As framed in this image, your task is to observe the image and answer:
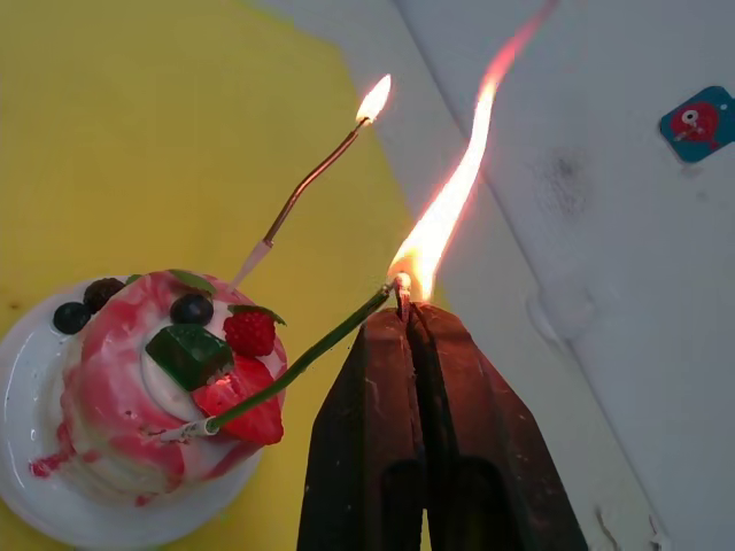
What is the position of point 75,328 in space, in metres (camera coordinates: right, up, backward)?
(-0.126, -0.025, -0.187)

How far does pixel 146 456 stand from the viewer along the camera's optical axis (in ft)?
0.465

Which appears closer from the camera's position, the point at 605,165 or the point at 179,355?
the point at 179,355

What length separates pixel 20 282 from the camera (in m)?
0.195

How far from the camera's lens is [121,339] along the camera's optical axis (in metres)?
0.147

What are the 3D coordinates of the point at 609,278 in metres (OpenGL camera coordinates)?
(0.325, -0.010, -0.608)

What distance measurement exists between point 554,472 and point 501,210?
2.141 ft

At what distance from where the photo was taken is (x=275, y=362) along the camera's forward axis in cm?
17.9

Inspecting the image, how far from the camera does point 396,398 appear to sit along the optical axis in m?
0.067

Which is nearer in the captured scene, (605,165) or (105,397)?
(105,397)

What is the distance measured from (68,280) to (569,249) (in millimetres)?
614

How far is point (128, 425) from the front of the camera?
0.140 metres

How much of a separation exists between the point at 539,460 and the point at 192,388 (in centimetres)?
11.8

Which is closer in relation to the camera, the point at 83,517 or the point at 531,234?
the point at 83,517

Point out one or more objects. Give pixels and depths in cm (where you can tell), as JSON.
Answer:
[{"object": "burning match", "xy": [403, 289], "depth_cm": 10.9}, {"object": "greenish candle", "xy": [300, 361]}, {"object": "cake", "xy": [161, 390], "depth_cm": 14.6}]

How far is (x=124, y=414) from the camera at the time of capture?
5.54 inches

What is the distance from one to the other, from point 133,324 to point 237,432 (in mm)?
51

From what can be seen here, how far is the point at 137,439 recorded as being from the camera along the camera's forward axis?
0.141 meters
